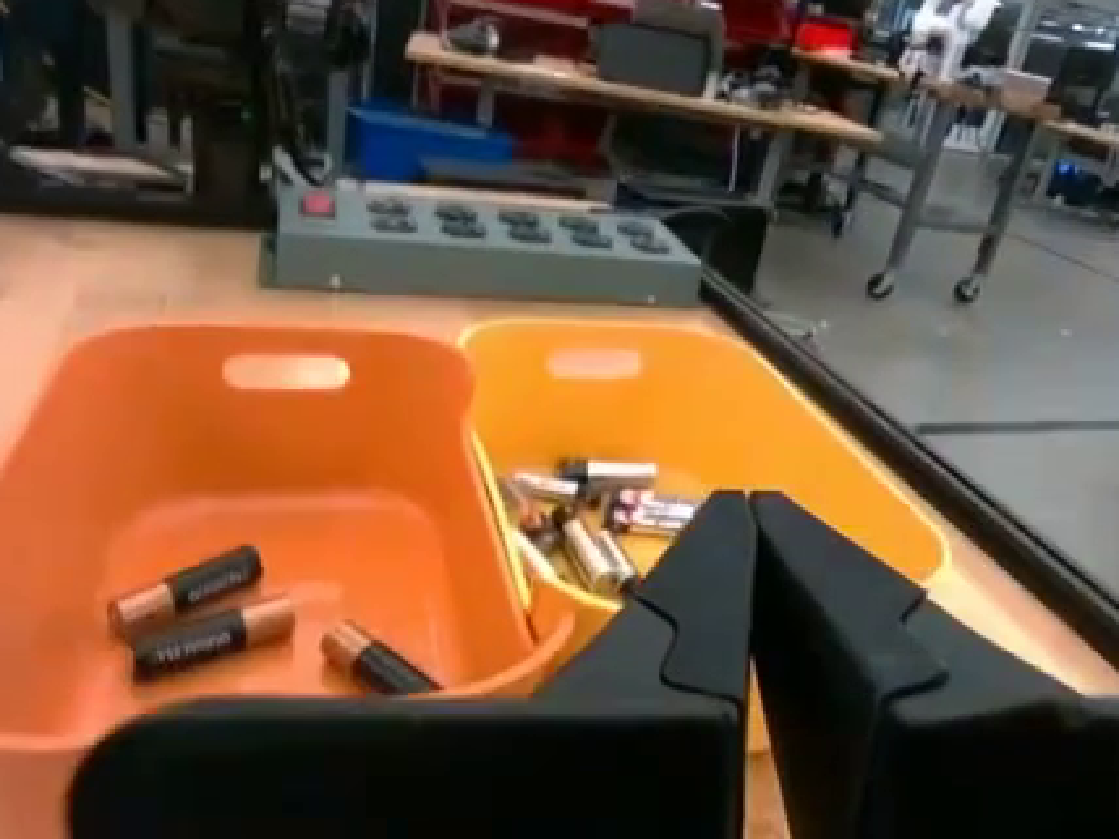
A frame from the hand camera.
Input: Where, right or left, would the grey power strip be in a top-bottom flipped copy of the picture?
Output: left
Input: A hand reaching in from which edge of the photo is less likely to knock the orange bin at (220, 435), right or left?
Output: right
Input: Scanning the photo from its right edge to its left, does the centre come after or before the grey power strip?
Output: before
